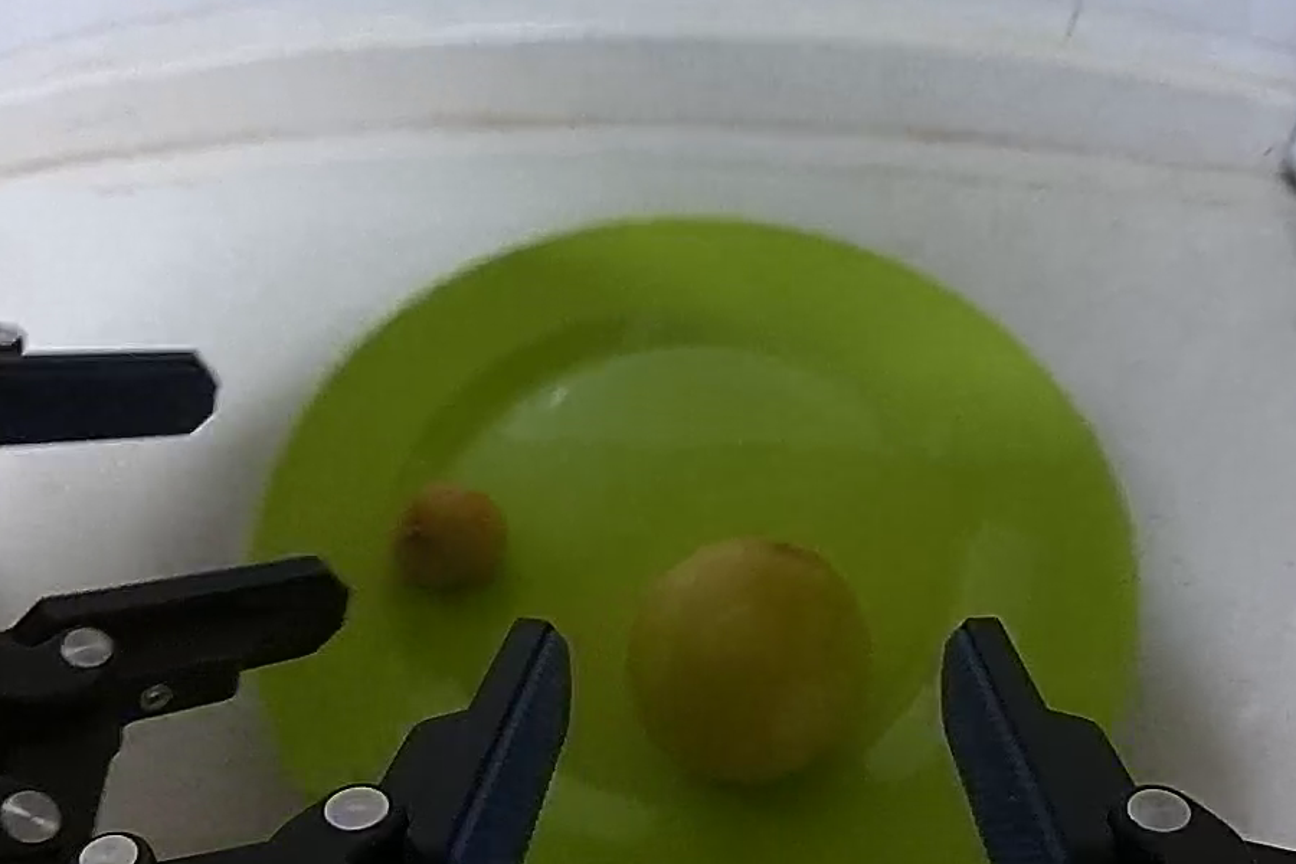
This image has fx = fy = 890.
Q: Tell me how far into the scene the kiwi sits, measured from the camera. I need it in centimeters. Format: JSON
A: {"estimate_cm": 19.3}
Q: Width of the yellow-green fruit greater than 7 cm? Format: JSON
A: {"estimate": false}
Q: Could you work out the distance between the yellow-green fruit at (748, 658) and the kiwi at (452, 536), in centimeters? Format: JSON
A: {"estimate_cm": 7.8}
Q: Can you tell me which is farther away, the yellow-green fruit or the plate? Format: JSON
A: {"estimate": "plate"}
